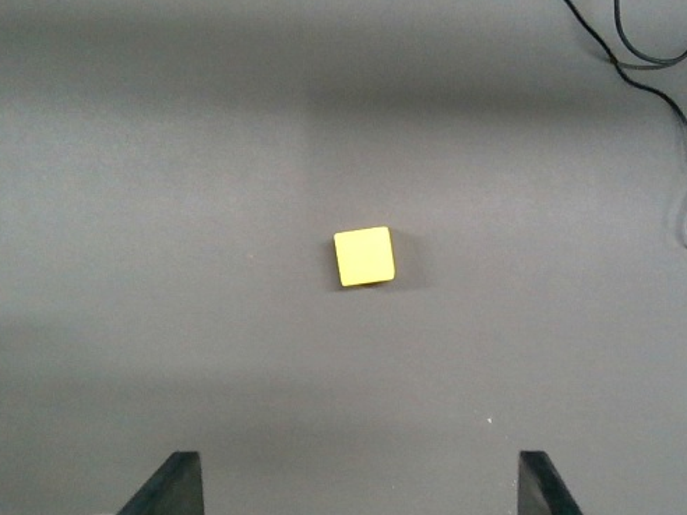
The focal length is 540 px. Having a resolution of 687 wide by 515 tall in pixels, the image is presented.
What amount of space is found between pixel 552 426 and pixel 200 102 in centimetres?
49.1

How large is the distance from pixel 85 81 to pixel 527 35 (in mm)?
449

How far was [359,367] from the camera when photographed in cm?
55.8

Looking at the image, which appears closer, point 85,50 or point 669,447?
point 669,447

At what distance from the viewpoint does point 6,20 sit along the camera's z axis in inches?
23.01

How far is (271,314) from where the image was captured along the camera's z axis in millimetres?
566

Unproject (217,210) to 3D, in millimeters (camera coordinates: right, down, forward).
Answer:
(-129, -48, 568)

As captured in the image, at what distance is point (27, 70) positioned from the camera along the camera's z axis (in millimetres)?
584

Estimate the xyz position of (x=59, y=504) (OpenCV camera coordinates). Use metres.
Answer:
(-0.309, 0.270, 0.597)

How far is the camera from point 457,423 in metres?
0.549

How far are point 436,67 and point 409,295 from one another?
0.752 feet

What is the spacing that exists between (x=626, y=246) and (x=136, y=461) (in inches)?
22.08

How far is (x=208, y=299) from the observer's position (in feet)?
1.877

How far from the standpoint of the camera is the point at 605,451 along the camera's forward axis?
533 mm

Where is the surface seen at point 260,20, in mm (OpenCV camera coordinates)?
(-82, -237, 557)

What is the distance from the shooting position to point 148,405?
583 millimetres

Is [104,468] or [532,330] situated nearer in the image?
[532,330]

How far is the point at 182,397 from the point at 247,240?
181 millimetres

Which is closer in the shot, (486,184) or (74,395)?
(486,184)

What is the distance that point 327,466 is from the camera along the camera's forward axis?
565mm

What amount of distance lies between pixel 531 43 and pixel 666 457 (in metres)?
0.445
